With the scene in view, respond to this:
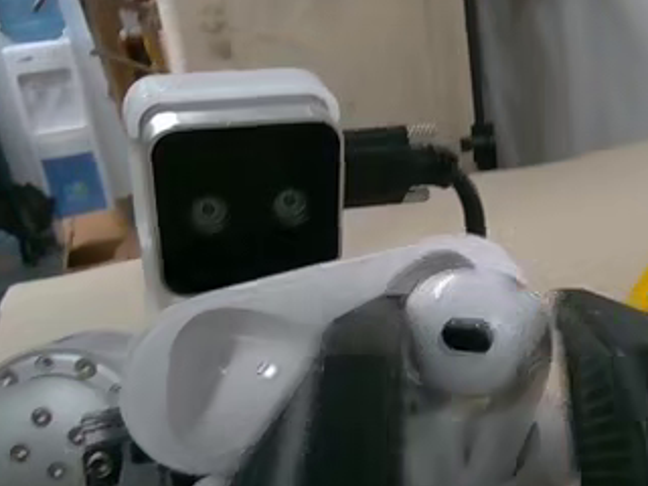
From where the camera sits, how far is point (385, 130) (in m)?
0.206

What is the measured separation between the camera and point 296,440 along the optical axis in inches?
2.73

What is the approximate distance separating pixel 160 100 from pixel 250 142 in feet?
0.066

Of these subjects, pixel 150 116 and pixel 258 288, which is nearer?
pixel 258 288

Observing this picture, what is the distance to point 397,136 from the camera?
20.5cm

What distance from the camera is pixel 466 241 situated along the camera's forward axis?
108 mm

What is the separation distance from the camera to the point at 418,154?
205 millimetres

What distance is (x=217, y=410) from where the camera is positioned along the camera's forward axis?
0.114 metres

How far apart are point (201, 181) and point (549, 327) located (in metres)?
0.101

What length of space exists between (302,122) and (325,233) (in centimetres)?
2.7

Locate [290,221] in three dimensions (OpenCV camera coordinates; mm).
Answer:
(-7, -5, 187)

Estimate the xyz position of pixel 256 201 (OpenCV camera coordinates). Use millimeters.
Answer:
(-15, -9, 183)

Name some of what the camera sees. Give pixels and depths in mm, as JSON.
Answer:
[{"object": "earbud", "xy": [466, 337], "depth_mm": 94}]

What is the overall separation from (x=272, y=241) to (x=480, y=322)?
9.9 cm

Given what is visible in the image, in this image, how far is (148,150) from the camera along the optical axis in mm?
173

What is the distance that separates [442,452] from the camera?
0.097 metres
